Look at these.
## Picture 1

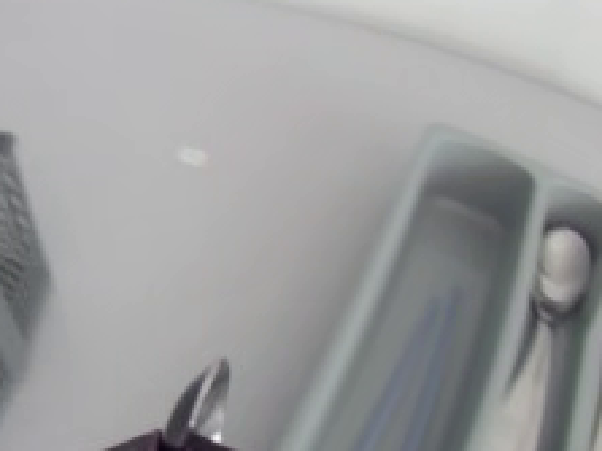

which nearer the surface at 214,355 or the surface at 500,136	The surface at 214,355
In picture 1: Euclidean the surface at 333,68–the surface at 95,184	25.4 centimeters
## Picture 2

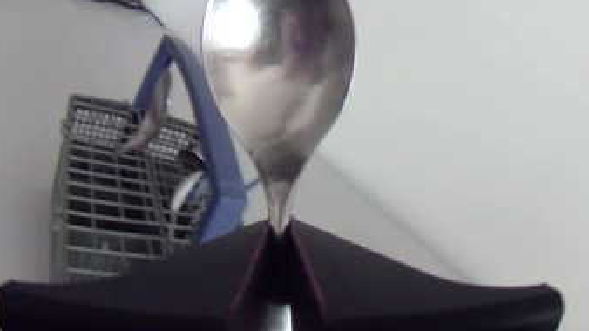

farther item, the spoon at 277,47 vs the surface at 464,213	The surface at 464,213
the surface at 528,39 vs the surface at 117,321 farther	The surface at 528,39
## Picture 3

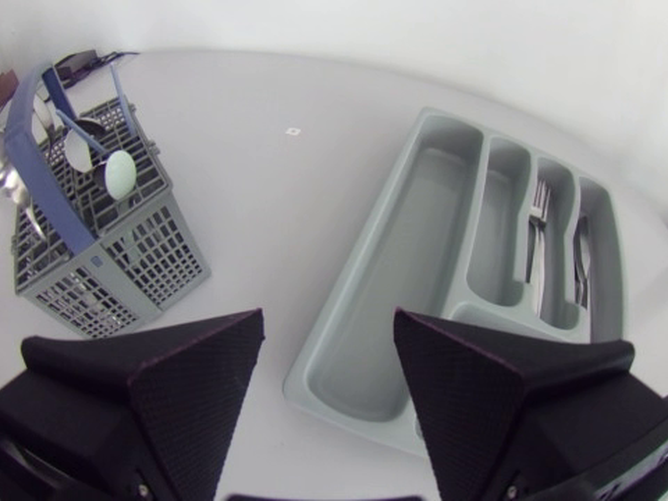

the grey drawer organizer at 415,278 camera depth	28.7 centimeters
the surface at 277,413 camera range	22.0 centimeters
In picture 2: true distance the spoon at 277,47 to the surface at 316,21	1.1 centimeters
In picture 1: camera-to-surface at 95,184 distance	43.4 centimeters
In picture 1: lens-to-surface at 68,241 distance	39.5 centimeters
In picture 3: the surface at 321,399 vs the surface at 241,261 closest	The surface at 321,399
